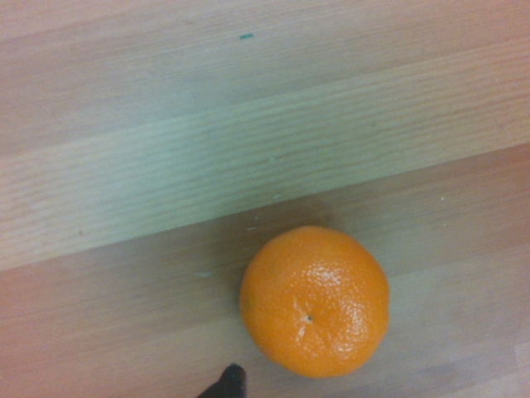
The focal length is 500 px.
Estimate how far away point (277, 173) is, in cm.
19.3
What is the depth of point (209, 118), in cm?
18.9
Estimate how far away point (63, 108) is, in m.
0.184
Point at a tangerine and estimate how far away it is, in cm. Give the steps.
Position in the image: (315, 302)
Edges: (256, 254), (375, 350)
Span in pixels = √((375 - 256)² + (350 - 254)²) = 153 px
Actual span ≈ 4.9 cm
Distance = focal length · actual span / span in pixels = 500 · 4.9 / 153 = 16.0 cm
